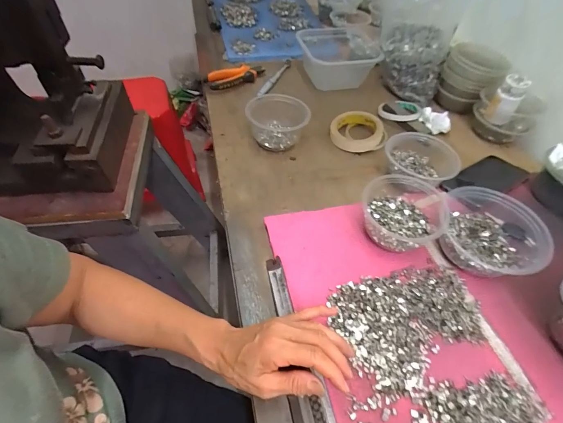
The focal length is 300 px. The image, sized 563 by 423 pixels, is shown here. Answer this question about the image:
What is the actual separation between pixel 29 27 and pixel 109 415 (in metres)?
0.501

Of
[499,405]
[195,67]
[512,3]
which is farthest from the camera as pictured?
[195,67]

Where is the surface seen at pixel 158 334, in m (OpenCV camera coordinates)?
(-0.140, 0.139, 0.345)

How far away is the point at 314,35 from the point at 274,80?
161 millimetres

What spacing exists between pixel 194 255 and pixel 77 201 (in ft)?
2.362

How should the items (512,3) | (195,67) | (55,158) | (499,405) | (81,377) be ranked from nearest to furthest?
(499,405) → (81,377) → (55,158) → (512,3) → (195,67)

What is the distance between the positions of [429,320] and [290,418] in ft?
0.653

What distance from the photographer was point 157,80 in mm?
1126

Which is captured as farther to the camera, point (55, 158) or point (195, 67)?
point (195, 67)

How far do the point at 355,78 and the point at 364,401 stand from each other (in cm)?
64.2

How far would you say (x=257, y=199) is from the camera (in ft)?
1.639

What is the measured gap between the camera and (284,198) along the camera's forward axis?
50.3 cm

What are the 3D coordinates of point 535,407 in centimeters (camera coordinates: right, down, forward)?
(26.8, 20.6, 32.1)

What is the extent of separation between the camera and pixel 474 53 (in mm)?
697

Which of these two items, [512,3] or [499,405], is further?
[512,3]

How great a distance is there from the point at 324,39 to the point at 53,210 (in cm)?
69.9

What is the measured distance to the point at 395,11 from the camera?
0.673 m

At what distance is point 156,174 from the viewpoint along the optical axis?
807 millimetres

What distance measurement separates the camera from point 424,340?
35.9 centimetres

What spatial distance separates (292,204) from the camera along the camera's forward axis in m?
0.493

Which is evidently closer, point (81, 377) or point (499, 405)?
point (499, 405)

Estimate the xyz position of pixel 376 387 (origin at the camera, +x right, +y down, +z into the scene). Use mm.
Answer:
(103, 189, 328)

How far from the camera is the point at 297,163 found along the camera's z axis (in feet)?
1.835
